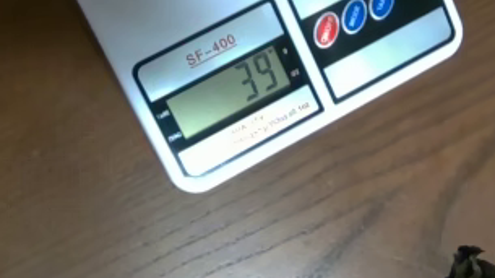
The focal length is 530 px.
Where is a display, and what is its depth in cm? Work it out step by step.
Location: (252, 78)
Endpoints: (176, 119), (281, 65)
Span in the image = √((281 − 176)² + (119 − 65)²) = 118 px
Real span ≈ 5.1 cm
Depth = focal length × real span / span in the image = 530 × 5.1 / 118 = 22.9 cm
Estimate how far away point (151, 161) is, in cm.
23.9
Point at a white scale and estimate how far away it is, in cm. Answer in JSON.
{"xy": [270, 17], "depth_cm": 22.6}
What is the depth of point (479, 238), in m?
0.259
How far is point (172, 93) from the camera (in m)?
0.220
